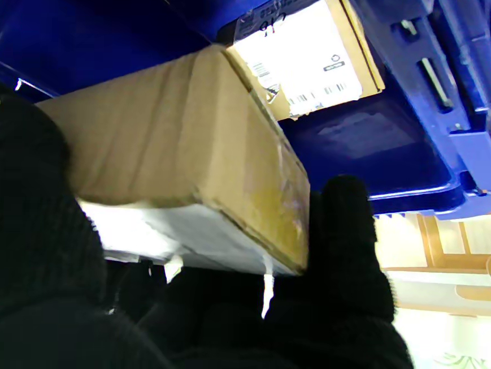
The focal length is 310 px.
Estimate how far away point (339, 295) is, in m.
0.100
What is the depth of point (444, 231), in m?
0.520
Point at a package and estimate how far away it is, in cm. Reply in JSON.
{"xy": [295, 41], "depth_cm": 23.8}
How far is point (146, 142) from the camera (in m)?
0.073
